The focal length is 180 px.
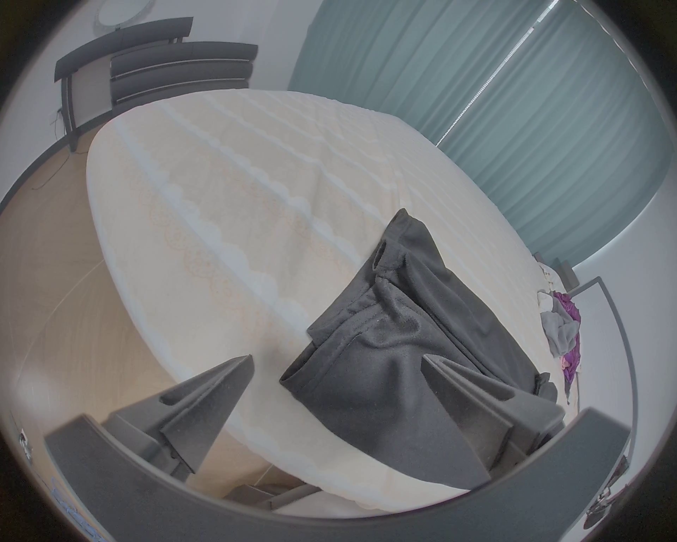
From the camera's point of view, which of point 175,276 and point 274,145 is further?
point 274,145

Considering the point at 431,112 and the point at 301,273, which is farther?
the point at 431,112

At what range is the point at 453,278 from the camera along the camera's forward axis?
0.215 m

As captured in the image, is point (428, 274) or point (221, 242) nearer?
point (221, 242)

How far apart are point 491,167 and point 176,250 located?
1733 millimetres

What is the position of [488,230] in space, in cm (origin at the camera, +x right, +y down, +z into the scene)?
(45.2, -12.2, 44.8)

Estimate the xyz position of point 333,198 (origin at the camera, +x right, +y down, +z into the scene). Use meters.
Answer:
(-0.005, -0.079, 0.191)

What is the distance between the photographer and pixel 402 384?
112 mm

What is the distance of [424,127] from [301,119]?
55.07 inches

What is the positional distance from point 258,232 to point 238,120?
0.231m

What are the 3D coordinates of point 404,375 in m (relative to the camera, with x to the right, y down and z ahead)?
(0.048, 0.074, 0.115)

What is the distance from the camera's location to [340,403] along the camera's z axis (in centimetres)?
9.6

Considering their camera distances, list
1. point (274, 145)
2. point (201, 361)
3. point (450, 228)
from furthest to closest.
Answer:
1. point (450, 228)
2. point (274, 145)
3. point (201, 361)

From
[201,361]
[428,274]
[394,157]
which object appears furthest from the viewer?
[394,157]

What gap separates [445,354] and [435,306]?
4.7cm

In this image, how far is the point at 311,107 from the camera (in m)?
0.356

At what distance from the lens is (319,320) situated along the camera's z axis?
0.395 ft

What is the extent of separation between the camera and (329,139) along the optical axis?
0.278 m

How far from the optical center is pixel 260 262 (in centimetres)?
12.2

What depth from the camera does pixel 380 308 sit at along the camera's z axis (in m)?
0.140

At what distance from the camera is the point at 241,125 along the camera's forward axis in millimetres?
201

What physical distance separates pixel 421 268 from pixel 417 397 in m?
0.117

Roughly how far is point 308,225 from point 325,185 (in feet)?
0.231
